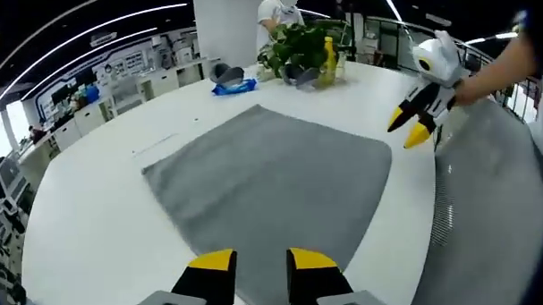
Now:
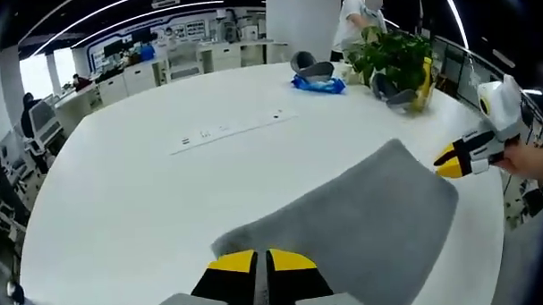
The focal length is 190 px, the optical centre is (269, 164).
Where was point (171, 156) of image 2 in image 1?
[126, 163]
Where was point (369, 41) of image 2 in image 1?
[278, 39]
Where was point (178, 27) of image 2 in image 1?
[117, 62]
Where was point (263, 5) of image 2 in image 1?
[194, 25]
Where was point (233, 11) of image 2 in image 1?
[167, 36]
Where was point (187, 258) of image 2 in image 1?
[140, 212]
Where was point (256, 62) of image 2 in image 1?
[192, 82]
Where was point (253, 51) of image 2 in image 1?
[191, 72]
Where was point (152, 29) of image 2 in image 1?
[94, 69]
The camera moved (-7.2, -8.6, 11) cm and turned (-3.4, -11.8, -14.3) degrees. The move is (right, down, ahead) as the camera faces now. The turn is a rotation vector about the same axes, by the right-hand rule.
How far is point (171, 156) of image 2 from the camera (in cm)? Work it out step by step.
Same point in image 1: (126, 163)
Lens distortion: too large to triangulate
Depth ≈ 30.9 cm
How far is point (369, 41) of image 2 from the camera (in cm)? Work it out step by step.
Same point in image 1: (278, 39)
Lens distortion: too large to triangulate
Depth ≈ 54.6 cm
